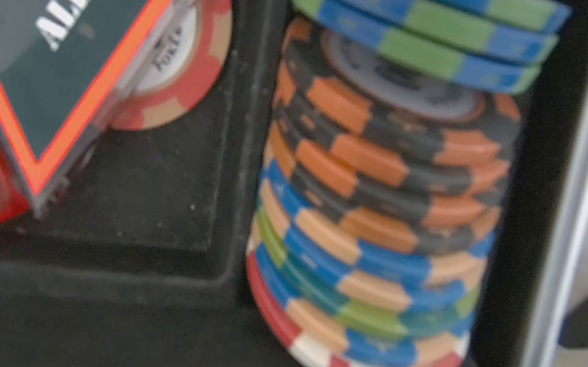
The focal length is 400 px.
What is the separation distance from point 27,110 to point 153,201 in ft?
0.104

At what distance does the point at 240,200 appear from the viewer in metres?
0.079

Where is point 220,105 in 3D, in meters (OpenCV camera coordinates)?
(-0.016, -0.015, 0.084)

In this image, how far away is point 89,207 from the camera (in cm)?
8.0

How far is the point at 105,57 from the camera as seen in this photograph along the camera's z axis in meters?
0.066

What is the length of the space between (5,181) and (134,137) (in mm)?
27

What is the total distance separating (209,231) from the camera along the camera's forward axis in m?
0.088

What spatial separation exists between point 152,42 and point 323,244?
45 millimetres

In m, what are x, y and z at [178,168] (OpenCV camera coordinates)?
(-0.026, -0.003, 0.085)

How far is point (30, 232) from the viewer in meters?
0.076

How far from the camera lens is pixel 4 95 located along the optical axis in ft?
0.204

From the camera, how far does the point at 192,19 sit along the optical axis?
7.5 cm

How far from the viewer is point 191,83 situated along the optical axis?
3.03 inches

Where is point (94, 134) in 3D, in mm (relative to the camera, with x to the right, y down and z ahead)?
(-37, -8, 68)

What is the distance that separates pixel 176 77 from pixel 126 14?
0.048 feet

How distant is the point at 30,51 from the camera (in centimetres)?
6.2
